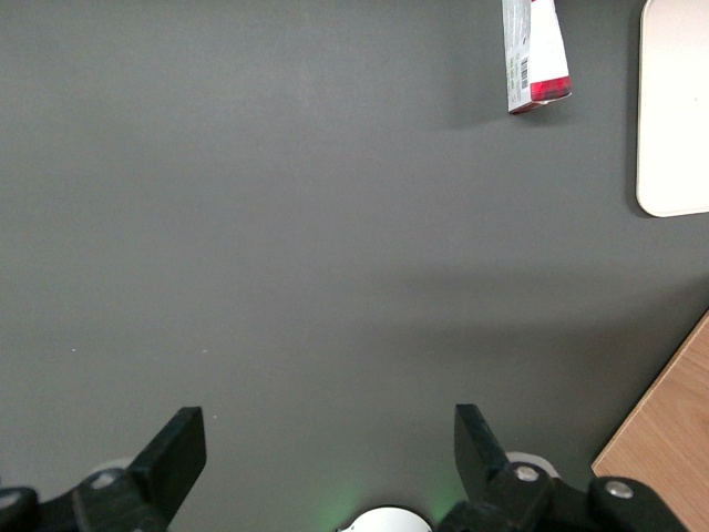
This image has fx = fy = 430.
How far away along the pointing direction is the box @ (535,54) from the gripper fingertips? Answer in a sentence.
Moving straight along its axis, the tool tip reaches the level of the box @ (535,54) after 11.7 in.
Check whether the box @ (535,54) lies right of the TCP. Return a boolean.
true
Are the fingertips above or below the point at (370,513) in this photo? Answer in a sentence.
In the photo, the fingertips are above the point at (370,513).
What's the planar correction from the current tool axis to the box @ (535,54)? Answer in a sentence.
To line the gripper up with the box @ (535,54) in its own frame, it should move 7.4 in right and 8.7 in up.
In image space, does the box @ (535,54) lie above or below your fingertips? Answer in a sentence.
In the shot, the box @ (535,54) is above the fingertips.
